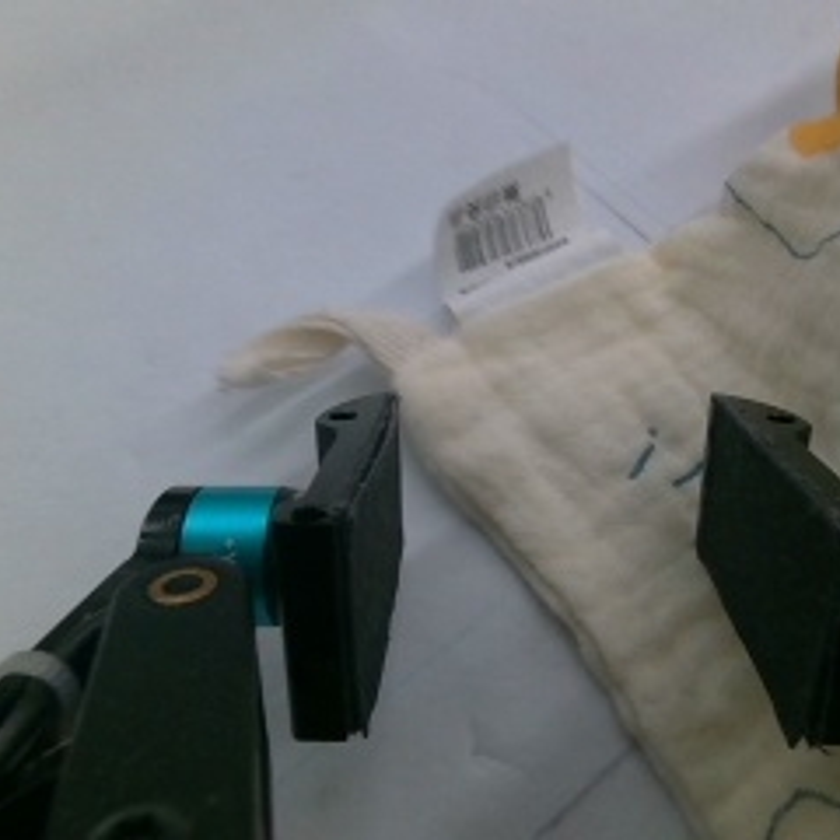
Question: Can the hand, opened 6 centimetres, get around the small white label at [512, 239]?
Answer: Yes

